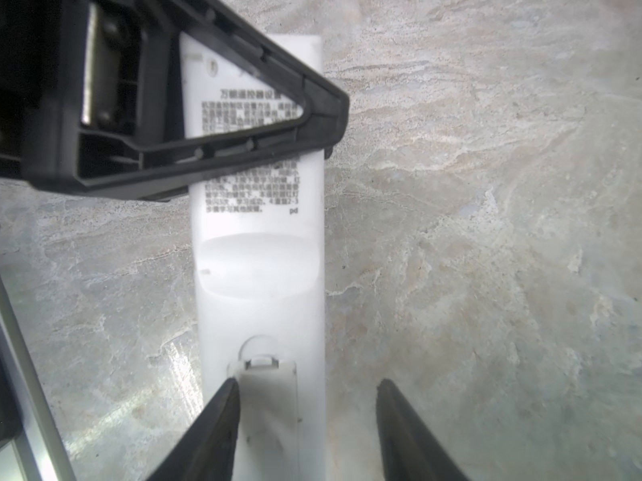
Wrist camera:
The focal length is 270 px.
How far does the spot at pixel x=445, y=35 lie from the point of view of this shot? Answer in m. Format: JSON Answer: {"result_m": 0.306}
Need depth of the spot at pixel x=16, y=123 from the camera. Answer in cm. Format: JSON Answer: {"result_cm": 6.6}
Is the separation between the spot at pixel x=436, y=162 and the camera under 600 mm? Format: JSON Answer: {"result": true}
